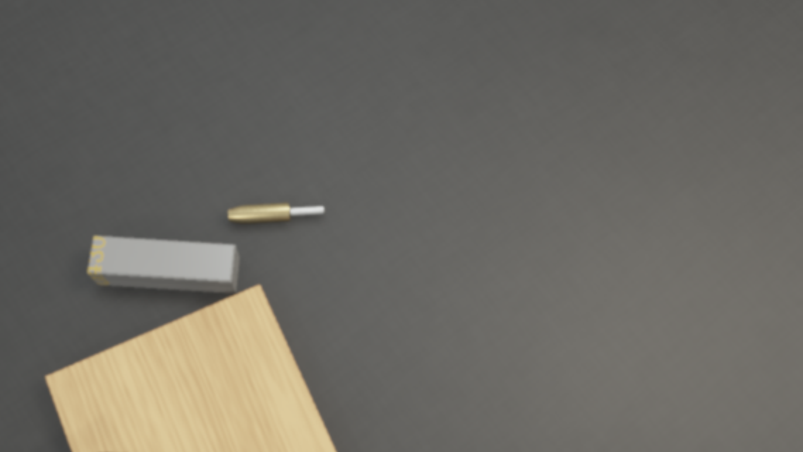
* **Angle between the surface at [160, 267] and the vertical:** 89°
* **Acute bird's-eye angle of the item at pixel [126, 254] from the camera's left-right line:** 2°
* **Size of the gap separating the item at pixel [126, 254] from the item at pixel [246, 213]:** 0.017 meters
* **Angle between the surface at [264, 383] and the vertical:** 90°
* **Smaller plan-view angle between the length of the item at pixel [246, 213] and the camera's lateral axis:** 6°
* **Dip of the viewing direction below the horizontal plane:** 67°
